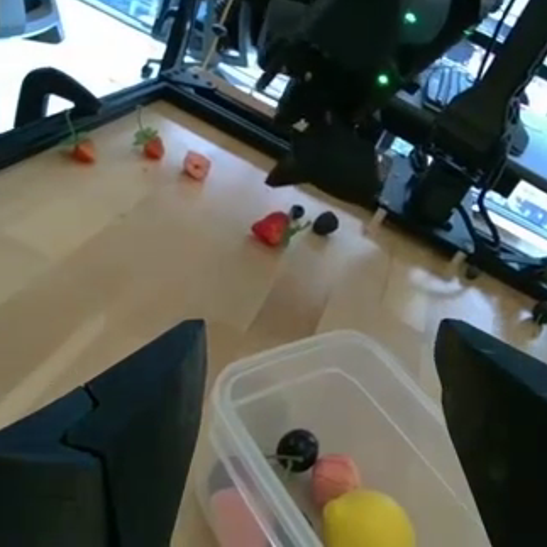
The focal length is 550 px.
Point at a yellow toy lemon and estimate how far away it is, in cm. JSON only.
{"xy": [364, 519], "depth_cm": 28.5}
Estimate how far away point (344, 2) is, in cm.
34.0
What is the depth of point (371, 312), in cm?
51.6
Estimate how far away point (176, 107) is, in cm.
70.9
